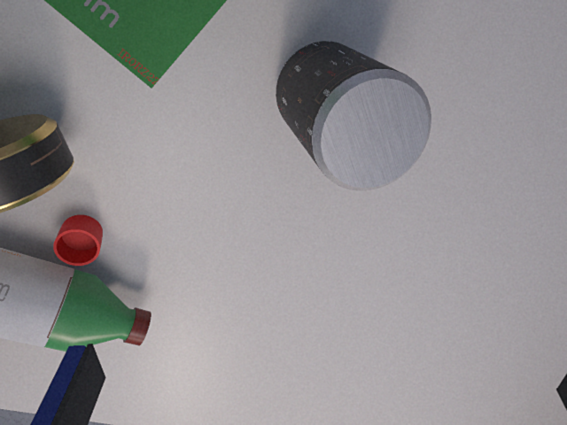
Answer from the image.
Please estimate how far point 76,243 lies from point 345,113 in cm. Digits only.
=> 24.5
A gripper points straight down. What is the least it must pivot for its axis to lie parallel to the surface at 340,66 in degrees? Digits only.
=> 0
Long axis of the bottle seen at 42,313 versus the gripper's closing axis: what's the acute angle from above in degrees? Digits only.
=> 30
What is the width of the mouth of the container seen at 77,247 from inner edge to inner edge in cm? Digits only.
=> 2.9
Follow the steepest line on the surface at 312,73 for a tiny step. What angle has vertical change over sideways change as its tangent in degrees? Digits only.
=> 90
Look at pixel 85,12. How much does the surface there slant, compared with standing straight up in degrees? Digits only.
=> 90
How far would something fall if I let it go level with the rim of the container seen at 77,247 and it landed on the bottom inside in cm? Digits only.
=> 1.9
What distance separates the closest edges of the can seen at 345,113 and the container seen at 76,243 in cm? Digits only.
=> 17.1
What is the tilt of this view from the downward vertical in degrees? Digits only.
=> 32
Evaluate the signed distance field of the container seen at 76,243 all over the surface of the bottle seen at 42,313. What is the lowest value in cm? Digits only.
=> 0.6
